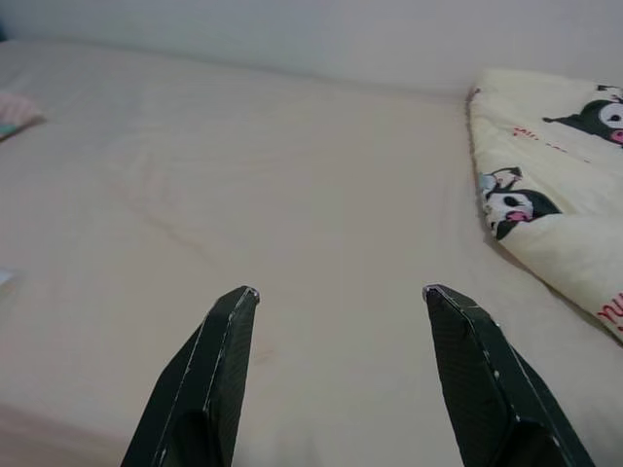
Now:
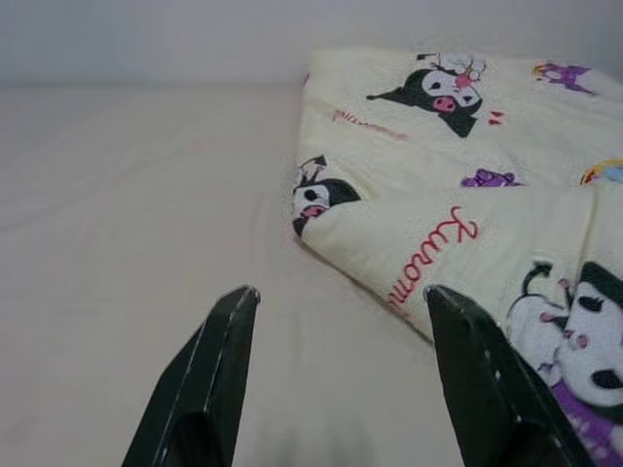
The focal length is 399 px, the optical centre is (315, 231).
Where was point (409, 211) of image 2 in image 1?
out of view
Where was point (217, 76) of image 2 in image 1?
[383, 77]
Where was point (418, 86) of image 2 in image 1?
[594, 116]
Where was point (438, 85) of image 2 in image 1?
[617, 117]
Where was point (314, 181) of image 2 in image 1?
[510, 189]
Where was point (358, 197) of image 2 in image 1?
[558, 211]
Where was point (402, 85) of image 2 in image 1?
[578, 112]
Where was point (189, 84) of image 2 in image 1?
[354, 81]
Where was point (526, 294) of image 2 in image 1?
out of view
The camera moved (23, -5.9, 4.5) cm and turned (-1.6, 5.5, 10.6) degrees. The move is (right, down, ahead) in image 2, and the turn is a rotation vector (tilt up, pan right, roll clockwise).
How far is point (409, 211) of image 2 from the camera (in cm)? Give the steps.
Same point in image 1: out of view, so can't triangulate
Depth by eye ≈ 49.3 cm
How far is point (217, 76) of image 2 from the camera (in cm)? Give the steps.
Same point in image 1: (383, 77)
Lens distortion: small
Without the rotation = (383, 77) rotated by (1.6, -5.5, -10.6) degrees = (314, 59)
Shift in x = 314 − 217 = 97 px
Pixels from centre = 314 − 315 = -1 px
Depth = (focal length × move right − pixels from centre × move ahead) / shift = (399 × 23 − (-1) × 4.5) / 97 = (9177 − (-4.5)) / 97 = 9181.5 / 97 = 94.7 cm
